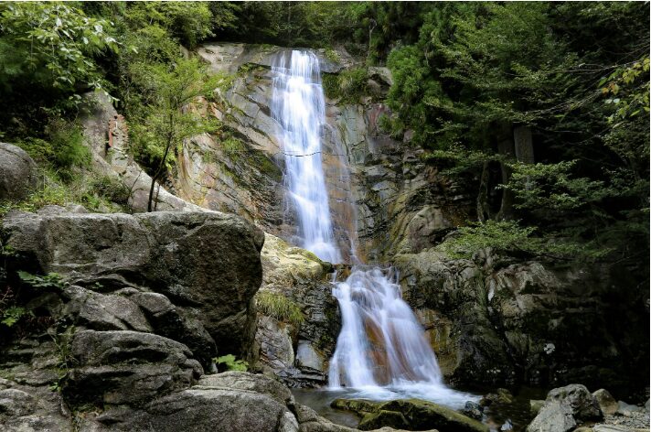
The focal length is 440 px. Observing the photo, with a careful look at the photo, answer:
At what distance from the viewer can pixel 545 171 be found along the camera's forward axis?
9.20m

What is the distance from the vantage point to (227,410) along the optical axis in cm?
337

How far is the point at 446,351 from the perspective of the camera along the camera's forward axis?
394 inches

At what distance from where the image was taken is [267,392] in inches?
151

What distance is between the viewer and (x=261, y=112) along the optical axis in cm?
1725

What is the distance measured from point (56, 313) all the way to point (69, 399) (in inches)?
38.6

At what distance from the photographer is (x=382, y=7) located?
58.9ft

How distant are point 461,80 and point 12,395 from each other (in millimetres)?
12370

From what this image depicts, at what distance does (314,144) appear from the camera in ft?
56.2

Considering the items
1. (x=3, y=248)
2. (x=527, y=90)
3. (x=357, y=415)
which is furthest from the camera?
(x=527, y=90)

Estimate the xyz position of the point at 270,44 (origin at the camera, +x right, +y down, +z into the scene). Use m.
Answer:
(-2.73, -8.46, 21.50)

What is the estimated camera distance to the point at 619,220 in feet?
34.3

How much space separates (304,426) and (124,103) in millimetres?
9149

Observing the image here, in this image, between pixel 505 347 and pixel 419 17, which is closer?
pixel 505 347

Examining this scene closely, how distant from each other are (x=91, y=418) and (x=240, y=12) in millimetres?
20146

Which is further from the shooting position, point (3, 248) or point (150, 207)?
point (150, 207)

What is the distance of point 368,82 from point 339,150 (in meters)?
3.61

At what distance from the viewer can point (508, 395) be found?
839 cm

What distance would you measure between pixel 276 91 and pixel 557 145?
11046 millimetres

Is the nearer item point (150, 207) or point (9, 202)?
point (9, 202)

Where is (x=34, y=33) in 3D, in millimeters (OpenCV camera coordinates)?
(-3708, -2323, 5551)

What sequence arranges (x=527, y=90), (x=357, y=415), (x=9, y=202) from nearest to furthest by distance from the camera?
(x=9, y=202), (x=357, y=415), (x=527, y=90)

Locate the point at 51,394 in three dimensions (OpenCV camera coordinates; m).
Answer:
(-2.13, 1.39, 3.39)
